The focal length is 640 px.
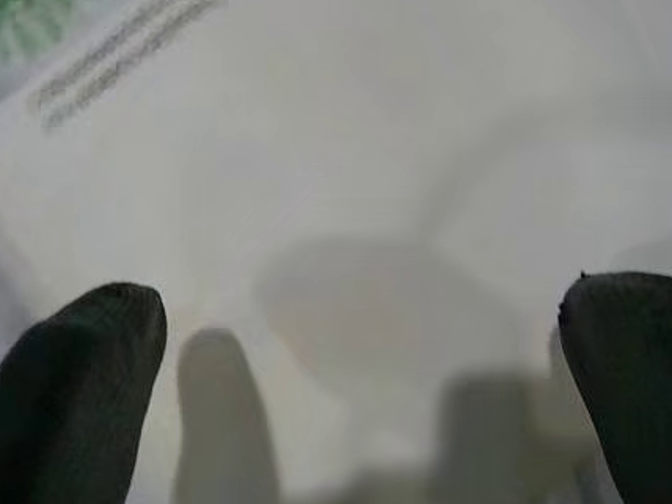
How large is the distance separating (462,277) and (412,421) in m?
0.029

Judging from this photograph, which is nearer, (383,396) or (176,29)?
(383,396)

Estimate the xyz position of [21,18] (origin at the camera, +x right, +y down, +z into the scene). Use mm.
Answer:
(-75, -56, 148)

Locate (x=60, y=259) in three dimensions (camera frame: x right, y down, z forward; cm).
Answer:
(-5.8, 0.2, 13.2)

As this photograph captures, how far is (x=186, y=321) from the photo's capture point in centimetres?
12.6

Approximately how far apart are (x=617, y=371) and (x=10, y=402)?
0.244 feet

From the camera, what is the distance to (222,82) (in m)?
0.139

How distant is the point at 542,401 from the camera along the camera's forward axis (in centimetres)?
12.0

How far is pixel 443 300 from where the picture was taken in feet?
0.405

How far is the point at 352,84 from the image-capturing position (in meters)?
0.136

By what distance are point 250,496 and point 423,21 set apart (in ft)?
0.344

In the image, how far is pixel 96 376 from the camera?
7.3 centimetres

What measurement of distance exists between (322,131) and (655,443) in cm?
8.6

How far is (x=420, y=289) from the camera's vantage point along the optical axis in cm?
12.4

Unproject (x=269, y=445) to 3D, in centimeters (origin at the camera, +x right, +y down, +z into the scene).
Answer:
(-1.3, 3.7, 12.1)

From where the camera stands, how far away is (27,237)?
0.134 m

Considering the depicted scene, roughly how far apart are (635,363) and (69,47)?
0.133 metres

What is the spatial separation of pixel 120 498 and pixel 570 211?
0.314 ft

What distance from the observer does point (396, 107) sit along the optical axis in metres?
0.134

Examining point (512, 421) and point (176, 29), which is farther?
point (176, 29)
